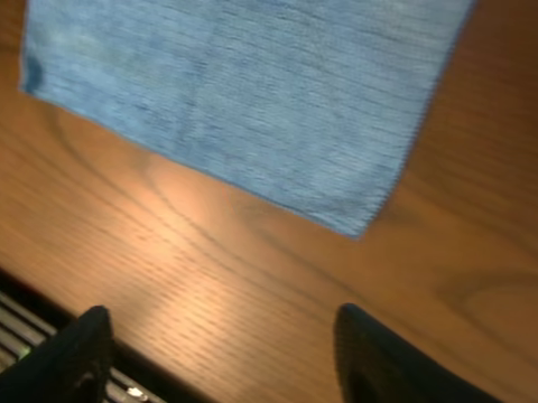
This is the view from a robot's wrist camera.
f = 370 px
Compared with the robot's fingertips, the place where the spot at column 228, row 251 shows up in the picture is higher.
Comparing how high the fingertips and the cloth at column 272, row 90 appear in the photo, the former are lower.
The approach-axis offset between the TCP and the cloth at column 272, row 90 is 18.2 centimetres.
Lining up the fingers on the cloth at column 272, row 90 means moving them 3.5 centimetres right and 3.7 centimetres up.
